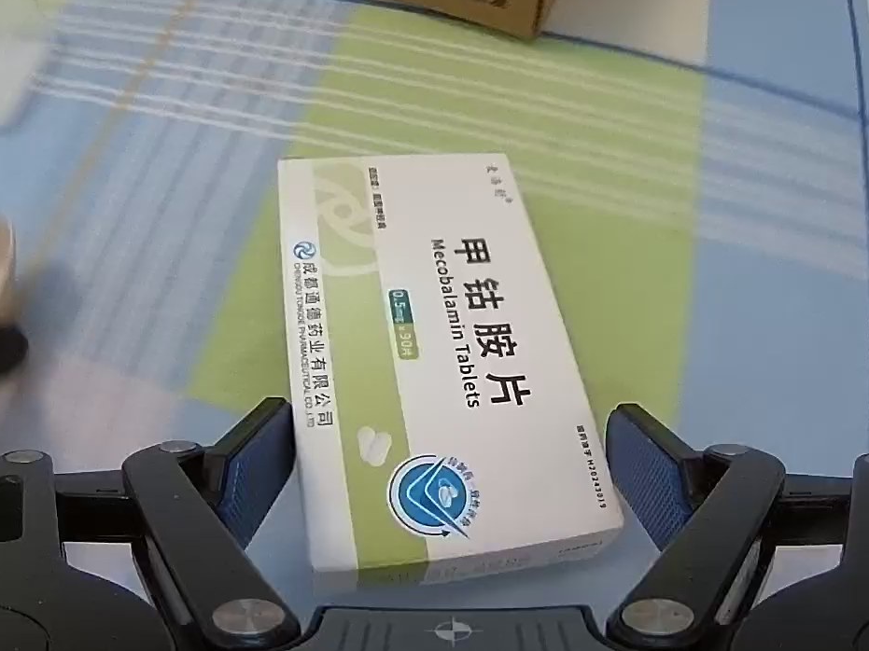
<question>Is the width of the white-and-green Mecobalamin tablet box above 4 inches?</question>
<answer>No</answer>
